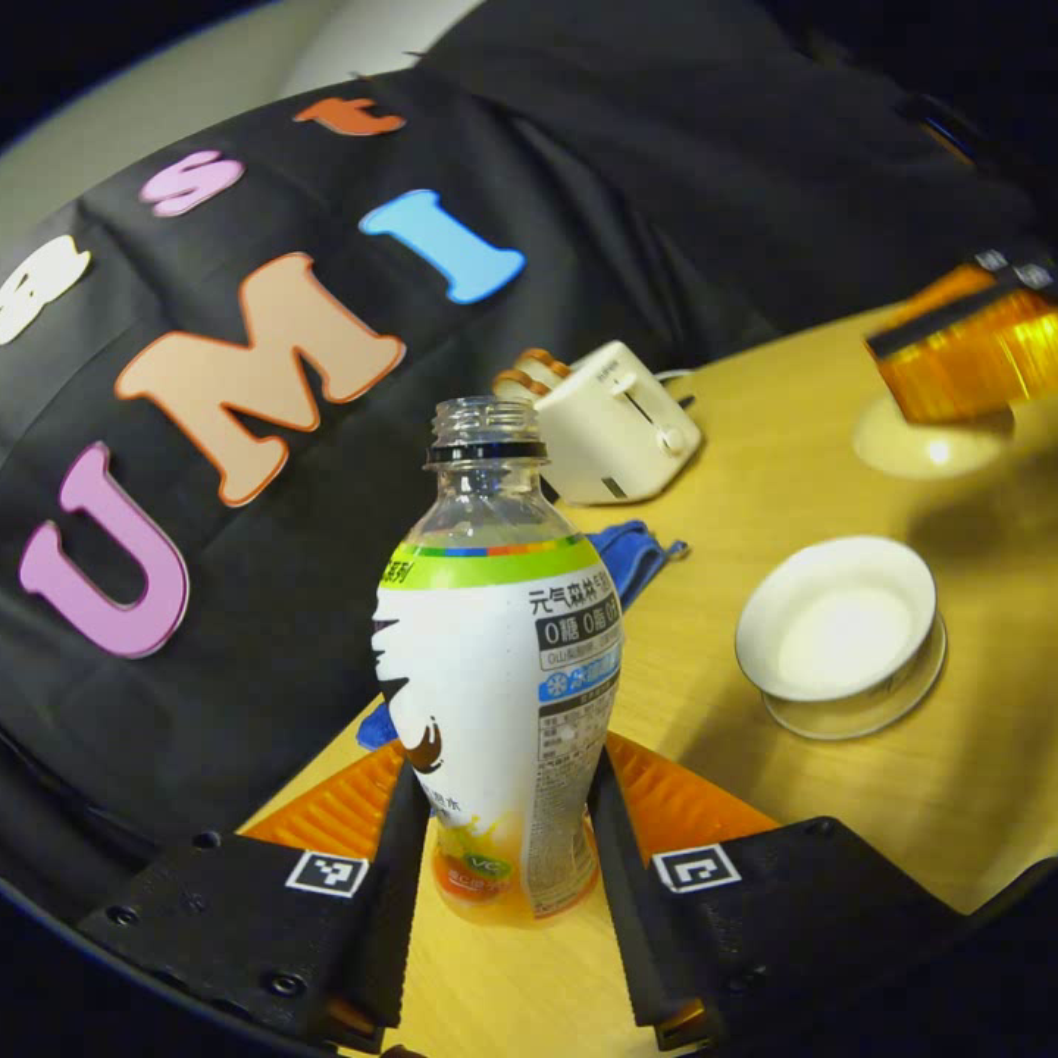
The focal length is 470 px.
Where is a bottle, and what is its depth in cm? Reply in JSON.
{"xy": [497, 641], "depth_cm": 8.0}
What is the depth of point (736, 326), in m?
0.853
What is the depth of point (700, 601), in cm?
30.1
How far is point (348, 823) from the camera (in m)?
0.079
